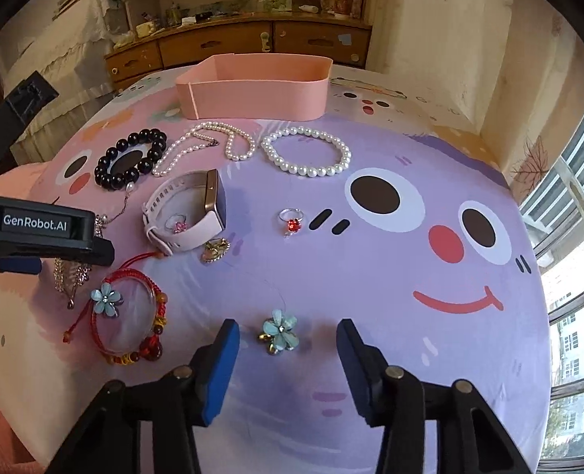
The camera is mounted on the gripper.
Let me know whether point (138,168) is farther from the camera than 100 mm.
Yes.

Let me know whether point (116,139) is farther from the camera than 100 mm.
Yes.

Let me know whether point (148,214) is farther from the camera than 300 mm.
No.

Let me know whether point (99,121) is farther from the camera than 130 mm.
Yes.

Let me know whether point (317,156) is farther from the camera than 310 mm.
No.

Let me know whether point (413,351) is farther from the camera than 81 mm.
Yes.

